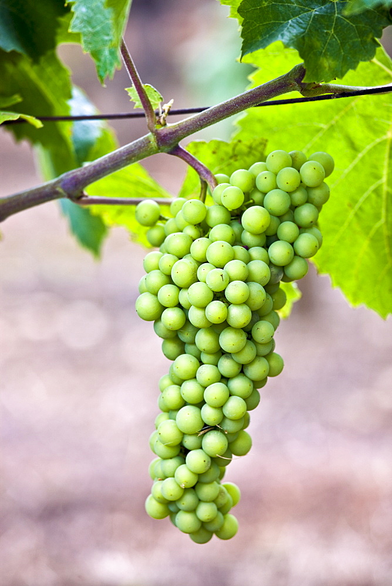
- Would a 29 millimetres slot accommodate the small leaf at [125, 188] widthwise? Write 1 for yes and 0 for no.
- 0
- Could you tell me the width of the bunch of green grapes at [220, 323], in mm? Answer in a sentence.
- The width of the bunch of green grapes at [220, 323] is 72 millimetres.
- Can you estimate how long the bunch of green grapes at [220, 323] is, in mm? Answer in a sentence.
- In real life, the bunch of green grapes at [220, 323] is about 196 millimetres long.
- What's the z-distance of the green grape leaf at [220, 159] from the camera, in mm? Answer in a sentence.
- The green grape leaf at [220, 159] appears at a camera distance of 471 millimetres.
- Between the bunch of green grapes at [220, 323] and the small leaf at [125, 188], which is further from where the shot was taken? Answer in a sentence.
- Between the small leaf at [125, 188] and the bunch of green grapes at [220, 323], the greater distance from the camera belongs to the small leaf.
